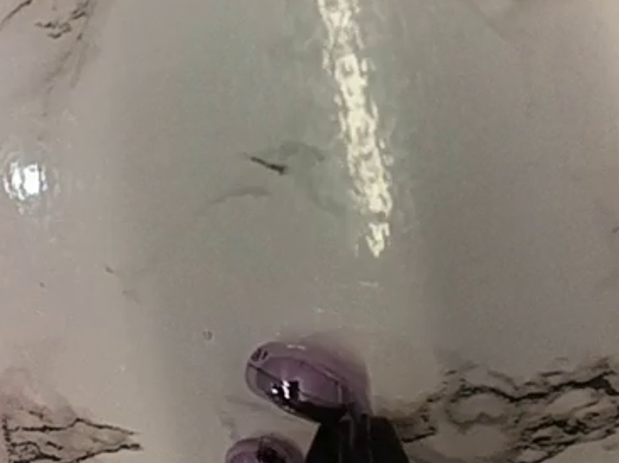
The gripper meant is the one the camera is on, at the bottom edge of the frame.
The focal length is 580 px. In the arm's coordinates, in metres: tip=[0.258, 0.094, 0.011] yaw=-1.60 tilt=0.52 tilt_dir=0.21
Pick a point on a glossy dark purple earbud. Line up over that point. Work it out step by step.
Glossy dark purple earbud: at (306, 381)
Where the gripper would land: (358, 443)
Offset right in the picture: about -0.008 m
Offset up in the picture: about 0.011 m
Picture right, in the arm's axes = (cos(yaw), sin(yaw)) = (cos(-1.60), sin(-1.60)) = (-0.029, -1.000)
Picture up, in the arm's axes = (-sin(yaw), cos(yaw)) = (1.000, -0.029)
Move = offset right * picture right + offset up * picture up = -0.008 * (-0.029, -1.000) + 0.011 * (1.000, -0.029) = (0.011, 0.008) m
Goal = tip + move = (0.258, 0.094) + (0.011, 0.008) = (0.269, 0.102) m
Length of the move = sqrt(0.011^2 + 0.008^2) = 0.014 m
Lined up to begin with (within 0.02 m)? 0.014 < 0.02, so yes
